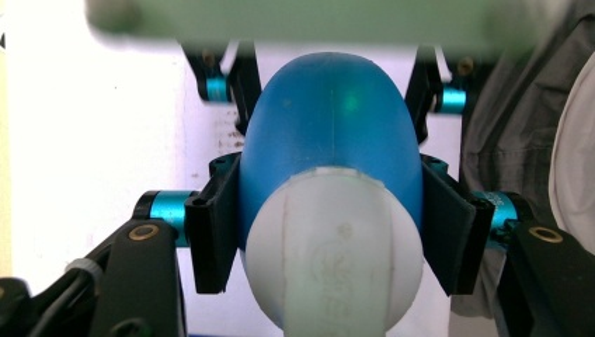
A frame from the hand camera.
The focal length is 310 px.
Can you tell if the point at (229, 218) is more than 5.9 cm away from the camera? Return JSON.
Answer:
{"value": true}
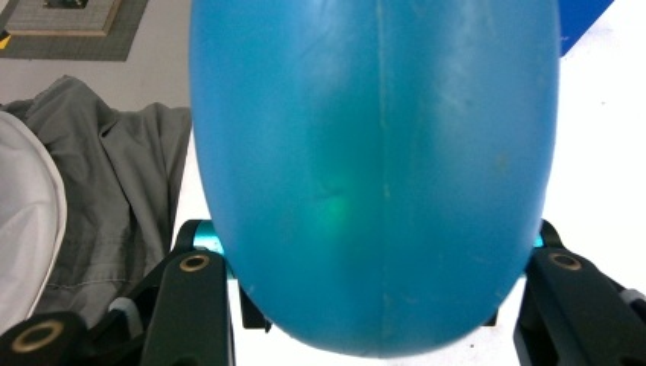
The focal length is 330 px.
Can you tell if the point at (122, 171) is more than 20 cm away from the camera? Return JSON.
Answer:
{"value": true}
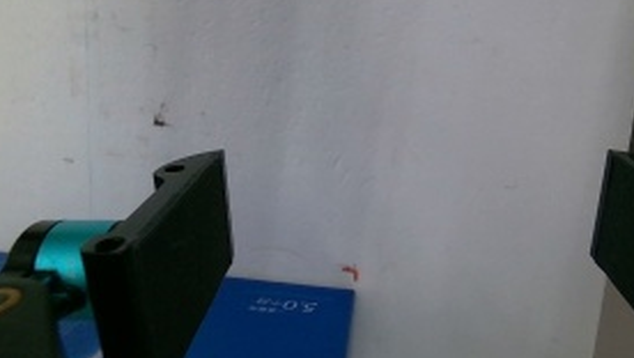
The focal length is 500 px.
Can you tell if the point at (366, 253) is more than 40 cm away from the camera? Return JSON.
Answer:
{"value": false}
